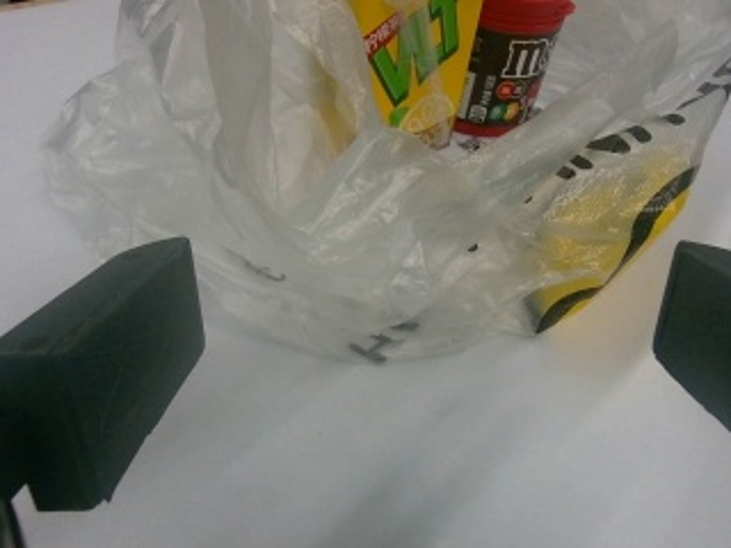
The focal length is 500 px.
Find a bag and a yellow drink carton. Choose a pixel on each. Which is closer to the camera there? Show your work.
Bag: at (396, 250), depth ≈ 15.2 cm
Yellow drink carton: at (416, 30), depth ≈ 20.5 cm
Comparison: 15.2 < 20.5
Closer to the camera: bag
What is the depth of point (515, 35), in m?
0.23
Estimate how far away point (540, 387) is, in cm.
17.7
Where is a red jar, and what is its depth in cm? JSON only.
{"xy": [521, 23], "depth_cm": 23.2}
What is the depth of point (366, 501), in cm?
14.4
